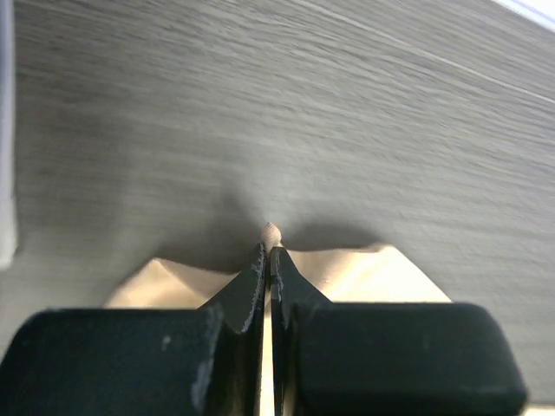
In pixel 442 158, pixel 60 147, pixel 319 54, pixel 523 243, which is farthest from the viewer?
pixel 523 243

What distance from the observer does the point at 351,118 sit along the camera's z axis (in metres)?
0.180

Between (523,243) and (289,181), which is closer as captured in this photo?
(289,181)

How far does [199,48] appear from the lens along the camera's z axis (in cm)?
15.1

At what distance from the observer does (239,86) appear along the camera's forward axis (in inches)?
6.25

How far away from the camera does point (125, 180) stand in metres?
0.149

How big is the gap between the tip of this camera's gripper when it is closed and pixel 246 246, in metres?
0.026

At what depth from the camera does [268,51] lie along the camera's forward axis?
0.527 ft

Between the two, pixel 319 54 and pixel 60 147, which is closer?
pixel 60 147

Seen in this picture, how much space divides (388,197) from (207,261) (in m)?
0.107

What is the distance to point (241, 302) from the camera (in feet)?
0.276

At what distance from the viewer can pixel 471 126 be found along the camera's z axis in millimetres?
206

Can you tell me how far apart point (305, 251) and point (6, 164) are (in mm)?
138

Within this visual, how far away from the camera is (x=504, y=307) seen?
0.240 meters

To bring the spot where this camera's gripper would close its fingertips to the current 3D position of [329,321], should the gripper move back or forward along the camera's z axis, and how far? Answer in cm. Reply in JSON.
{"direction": "back", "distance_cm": 11.6}

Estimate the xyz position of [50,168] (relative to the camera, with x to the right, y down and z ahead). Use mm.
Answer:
(-94, -17, 139)

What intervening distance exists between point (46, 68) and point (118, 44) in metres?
0.029

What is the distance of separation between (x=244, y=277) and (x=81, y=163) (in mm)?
92

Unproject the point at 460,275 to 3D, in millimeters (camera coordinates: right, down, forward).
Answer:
(120, 43, 222)

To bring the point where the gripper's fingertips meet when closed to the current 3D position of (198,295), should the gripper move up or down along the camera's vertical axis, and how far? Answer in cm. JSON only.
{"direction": "down", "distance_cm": 2.1}

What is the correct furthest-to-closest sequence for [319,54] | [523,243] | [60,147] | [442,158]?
[523,243] > [442,158] > [319,54] > [60,147]

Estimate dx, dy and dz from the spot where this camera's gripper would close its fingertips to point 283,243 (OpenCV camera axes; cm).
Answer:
(0.6, -0.1, 2.8)

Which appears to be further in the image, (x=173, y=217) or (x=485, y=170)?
(x=485, y=170)

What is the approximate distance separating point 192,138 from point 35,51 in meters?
0.068

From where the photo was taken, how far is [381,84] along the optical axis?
182mm

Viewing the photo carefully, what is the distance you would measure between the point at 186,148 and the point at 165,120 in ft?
0.050

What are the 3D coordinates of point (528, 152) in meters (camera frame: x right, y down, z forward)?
(0.168, -0.039, 0.225)
